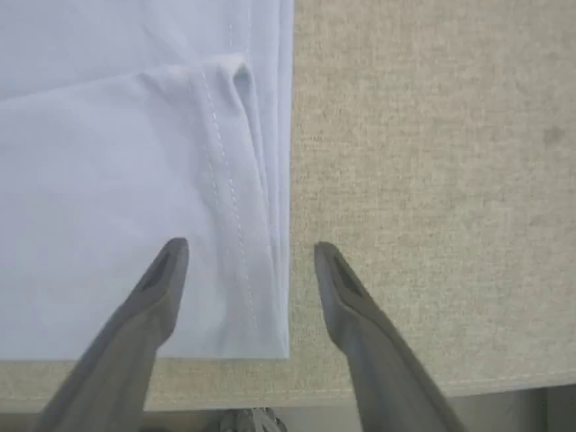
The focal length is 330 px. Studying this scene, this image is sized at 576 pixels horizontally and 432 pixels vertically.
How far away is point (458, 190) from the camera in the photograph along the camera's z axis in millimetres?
134

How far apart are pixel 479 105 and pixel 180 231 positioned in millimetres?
125

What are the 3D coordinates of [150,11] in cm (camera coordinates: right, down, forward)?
(-5.3, -7.9, 11.7)

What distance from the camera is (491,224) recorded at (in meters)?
0.135

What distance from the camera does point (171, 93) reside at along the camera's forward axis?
0.120 m

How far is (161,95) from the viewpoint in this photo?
0.119m

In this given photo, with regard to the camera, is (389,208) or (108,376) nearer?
(108,376)

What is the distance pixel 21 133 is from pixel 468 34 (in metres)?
0.178

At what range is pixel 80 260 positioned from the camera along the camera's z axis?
116 mm

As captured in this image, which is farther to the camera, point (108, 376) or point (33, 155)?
point (33, 155)

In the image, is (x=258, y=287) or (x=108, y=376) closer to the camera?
(x=108, y=376)

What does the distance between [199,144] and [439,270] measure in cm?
10.4

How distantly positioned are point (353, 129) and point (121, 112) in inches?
3.52

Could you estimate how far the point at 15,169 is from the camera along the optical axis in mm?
111

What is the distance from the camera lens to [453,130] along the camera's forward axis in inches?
5.25

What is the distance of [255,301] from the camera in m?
0.125

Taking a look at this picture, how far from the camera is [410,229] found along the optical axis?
0.432 feet

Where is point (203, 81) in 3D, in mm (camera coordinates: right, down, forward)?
(-32, -52, 120)

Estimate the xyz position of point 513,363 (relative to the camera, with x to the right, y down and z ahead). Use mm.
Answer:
(88, 58, 138)

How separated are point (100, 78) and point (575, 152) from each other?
18.8 centimetres
